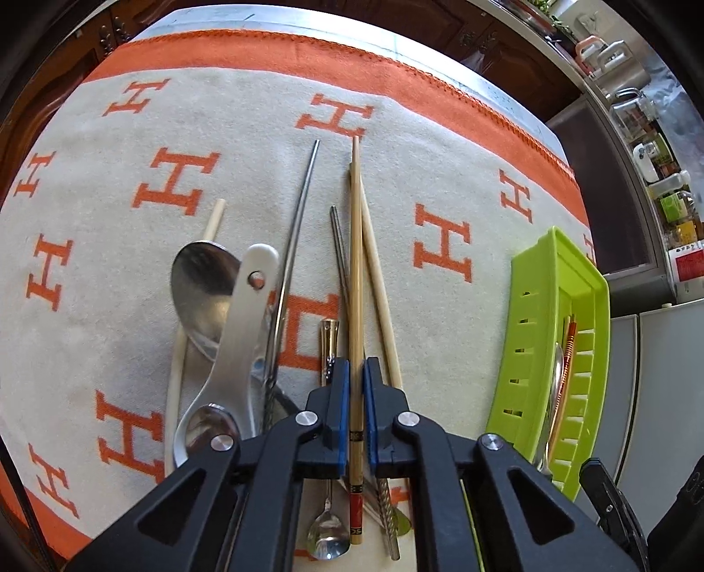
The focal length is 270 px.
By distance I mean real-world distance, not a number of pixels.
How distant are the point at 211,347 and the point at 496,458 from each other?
0.11 meters

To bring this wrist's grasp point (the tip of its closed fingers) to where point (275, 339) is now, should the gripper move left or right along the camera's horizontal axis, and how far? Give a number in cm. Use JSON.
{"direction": "left", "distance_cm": 3.6}

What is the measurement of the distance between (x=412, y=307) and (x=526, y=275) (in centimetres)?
9.5

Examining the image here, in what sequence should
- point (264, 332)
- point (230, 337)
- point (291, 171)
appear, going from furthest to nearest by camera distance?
point (291, 171), point (264, 332), point (230, 337)

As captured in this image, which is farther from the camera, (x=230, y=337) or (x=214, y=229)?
(x=214, y=229)

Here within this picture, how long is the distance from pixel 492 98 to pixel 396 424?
39.5 cm

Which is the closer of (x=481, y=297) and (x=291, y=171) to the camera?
(x=291, y=171)

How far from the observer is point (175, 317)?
0.374 feet

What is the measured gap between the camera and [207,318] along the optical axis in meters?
0.10

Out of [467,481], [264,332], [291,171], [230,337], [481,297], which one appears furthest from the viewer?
[481,297]

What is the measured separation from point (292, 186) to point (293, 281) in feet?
0.18

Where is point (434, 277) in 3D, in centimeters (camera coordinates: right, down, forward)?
(5.1, -1.3, 16.0)

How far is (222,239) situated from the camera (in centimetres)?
12.8

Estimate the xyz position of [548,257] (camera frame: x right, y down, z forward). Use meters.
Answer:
(0.133, -0.028, 0.146)

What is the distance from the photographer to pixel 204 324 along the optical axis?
0.337 feet

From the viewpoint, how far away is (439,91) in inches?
8.14

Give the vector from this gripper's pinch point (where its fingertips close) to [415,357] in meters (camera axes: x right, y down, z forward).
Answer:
(0.037, -0.001, 0.017)

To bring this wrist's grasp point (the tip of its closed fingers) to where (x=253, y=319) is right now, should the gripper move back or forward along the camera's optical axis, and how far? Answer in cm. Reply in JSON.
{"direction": "back", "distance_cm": 2.9}

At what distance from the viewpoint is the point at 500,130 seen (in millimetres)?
228

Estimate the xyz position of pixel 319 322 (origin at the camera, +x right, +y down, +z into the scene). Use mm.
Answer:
(-16, 12, 135)

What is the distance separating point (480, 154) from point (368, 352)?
0.20m

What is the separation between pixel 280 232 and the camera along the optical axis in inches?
5.39

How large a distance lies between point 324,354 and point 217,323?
2.13 inches

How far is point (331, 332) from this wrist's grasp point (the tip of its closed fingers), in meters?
0.02

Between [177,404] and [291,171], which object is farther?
[291,171]

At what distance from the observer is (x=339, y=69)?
0.17 meters

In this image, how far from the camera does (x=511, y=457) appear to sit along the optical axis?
0.06 metres
